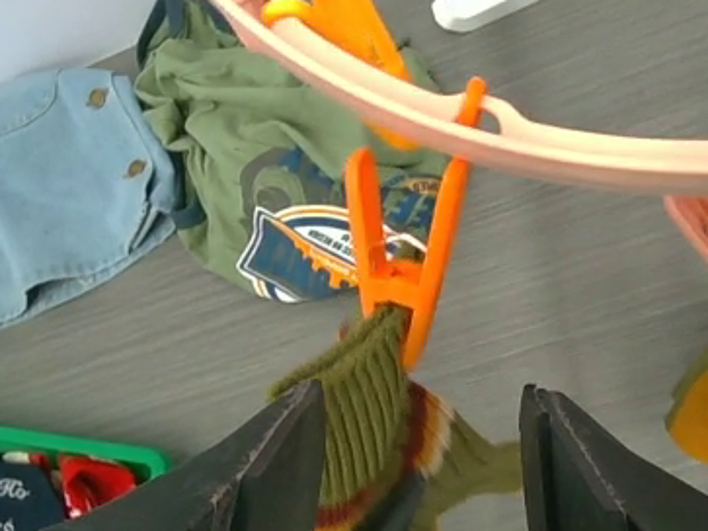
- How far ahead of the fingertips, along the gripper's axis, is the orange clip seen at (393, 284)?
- 58 millimeters.
